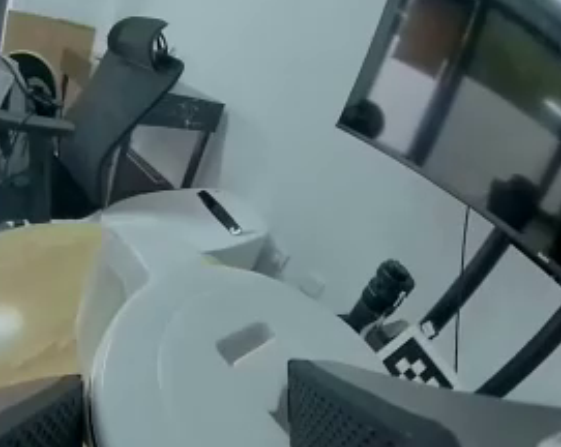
**Question:** For this image, is the camera closer to the spot at [77, 44] or not, when compared with the spot at [34, 187]?
**Answer:** no

**Question:** distance from the spot at [34, 187] to the spot at [79, 73]?
**Answer:** 103.7 centimetres

**Question:** From this vantage point, how far off is the spot at [299, 412]?
**Answer:** 9.5 centimetres

**Question:** For this image, determine the depth of the spot at [79, 73].
**Answer:** 131.3 centimetres

**Question:** Depth difference? the spot at [350, 185] vs. the spot at [216, 396].
**Answer:** 102.0 centimetres

**Question:** Now find how far the spot at [299, 412] is from the spot at [199, 332].
**Answer:** 4.2 centimetres

**Question:** Checking: how far is the spot at [199, 332] from my camera right now?
**Answer:** 10.2 centimetres

